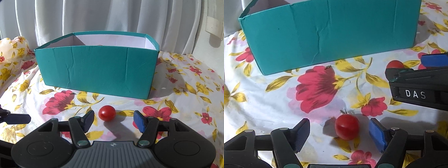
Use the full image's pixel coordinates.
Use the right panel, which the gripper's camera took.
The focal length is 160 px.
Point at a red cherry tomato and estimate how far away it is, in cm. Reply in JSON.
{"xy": [347, 130], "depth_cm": 15.8}
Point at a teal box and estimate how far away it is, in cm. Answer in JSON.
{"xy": [334, 32], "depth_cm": 22.1}
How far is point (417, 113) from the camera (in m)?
0.182
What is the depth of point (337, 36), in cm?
22.8
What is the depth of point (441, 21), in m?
0.362
